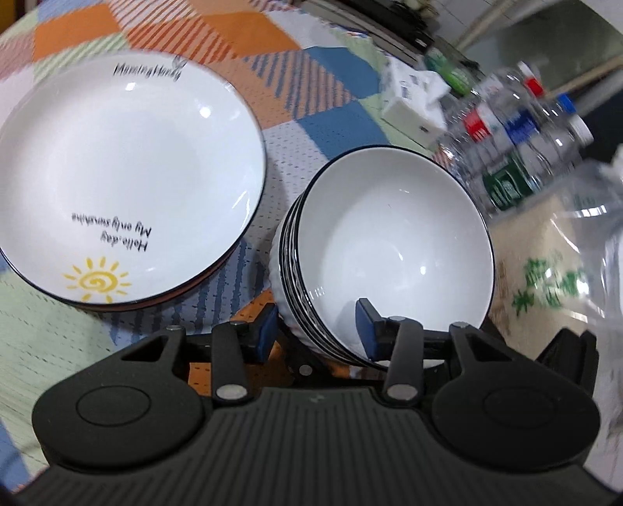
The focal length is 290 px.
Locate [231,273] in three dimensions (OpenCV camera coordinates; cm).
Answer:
(-6.1, 2.5, 20.2)

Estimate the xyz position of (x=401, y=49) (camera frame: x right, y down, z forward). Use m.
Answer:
(0.398, -0.883, 1.110)

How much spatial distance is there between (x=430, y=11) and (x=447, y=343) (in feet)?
5.143

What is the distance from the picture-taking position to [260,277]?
21.2cm

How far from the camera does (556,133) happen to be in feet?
0.799

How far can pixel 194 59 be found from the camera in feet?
0.865

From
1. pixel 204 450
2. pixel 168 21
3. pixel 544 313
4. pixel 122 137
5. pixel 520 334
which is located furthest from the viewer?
pixel 168 21

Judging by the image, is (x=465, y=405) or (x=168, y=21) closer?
(x=465, y=405)

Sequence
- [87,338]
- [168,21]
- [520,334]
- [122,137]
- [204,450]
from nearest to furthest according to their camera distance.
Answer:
[204,450] → [87,338] → [122,137] → [520,334] → [168,21]

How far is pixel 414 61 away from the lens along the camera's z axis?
1.153 m

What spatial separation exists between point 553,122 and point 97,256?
0.470 meters

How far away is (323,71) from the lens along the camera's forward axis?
1.202ft

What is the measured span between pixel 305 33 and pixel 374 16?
92.7 cm

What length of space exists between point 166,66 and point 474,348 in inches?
10.65

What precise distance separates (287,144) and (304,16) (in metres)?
0.359

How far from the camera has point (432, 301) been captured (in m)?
0.170

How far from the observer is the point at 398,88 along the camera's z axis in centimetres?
34.9

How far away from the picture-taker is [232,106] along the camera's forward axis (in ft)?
0.660

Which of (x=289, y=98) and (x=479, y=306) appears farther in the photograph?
(x=289, y=98)

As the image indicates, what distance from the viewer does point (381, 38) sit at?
1071mm

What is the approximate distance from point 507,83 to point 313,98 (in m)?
0.313

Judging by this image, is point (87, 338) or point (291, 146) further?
point (291, 146)

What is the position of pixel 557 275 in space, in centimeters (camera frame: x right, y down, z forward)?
(23.4, 3.6, 20.9)
